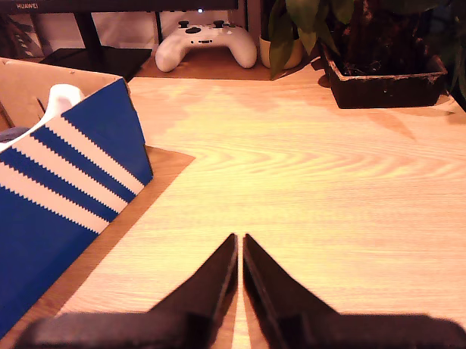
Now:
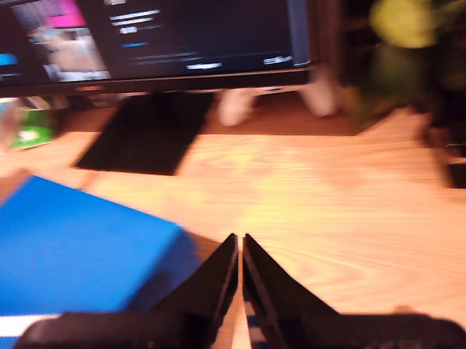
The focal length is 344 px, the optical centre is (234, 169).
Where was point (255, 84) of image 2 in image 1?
[189, 7]
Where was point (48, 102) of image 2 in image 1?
out of view
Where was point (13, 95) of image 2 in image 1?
out of view
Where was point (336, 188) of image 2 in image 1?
[254, 110]
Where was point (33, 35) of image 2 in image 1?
out of view
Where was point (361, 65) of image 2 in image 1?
[276, 14]
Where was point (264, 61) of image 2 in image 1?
out of view
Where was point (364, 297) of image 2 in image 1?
[273, 173]
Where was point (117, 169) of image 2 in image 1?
hidden
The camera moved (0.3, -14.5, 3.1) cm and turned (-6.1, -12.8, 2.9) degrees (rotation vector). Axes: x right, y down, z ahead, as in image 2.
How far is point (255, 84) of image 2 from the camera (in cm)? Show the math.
Same point in image 1: (189, 7)
Lens distortion: small
Corrected for the turn = (189, 7) rotated by (6.1, 12.8, -2.9) degrees = (256, -38)
Disparity in y = -38 - 84 = -122 px
Pixels from centre = -38 - 169 = -207 px
Depth = (focal length * move down - pixels from centre * move ahead) / disparity = (344 * (-14.5) - (-207) * 3.1) / (-122) = (-4988 - (-641.7)) / (-122) = -4346.3 / (-122) = 35.6 cm
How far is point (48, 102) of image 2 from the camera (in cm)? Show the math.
Same point in image 1: out of view, so can't triangulate
Depth by eye ≈ 62.3 cm
